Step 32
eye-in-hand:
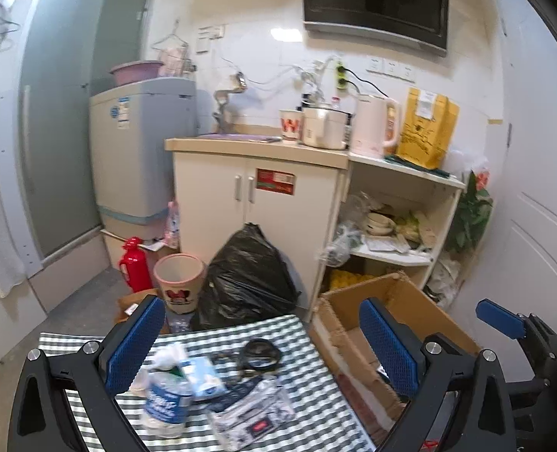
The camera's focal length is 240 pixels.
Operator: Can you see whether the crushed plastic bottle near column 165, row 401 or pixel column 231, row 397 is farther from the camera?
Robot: The farther one is pixel column 231, row 397.
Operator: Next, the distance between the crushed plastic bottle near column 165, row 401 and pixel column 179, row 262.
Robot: roughly 949 mm
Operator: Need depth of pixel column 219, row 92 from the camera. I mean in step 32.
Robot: Estimated at 1021 mm.
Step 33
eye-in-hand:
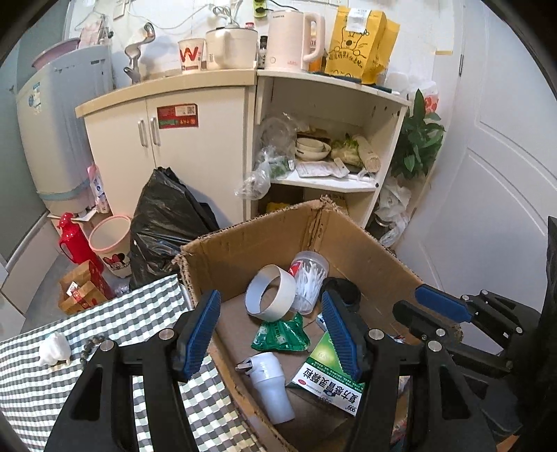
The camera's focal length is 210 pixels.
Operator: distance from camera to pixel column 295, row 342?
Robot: Close to 270 mm.
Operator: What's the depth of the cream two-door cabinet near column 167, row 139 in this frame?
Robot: Roughly 599 mm from the viewpoint.
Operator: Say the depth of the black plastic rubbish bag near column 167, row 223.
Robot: Maybe 665 mm.
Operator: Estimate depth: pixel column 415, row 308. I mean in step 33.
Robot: That's 124 mm.
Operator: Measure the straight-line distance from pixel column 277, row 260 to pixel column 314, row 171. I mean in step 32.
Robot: It comes to 339 mm.
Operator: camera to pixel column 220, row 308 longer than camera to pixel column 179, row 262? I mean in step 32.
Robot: No
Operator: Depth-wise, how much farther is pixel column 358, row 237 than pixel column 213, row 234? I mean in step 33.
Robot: 39 mm farther.
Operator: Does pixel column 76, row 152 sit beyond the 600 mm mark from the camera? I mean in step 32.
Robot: Yes
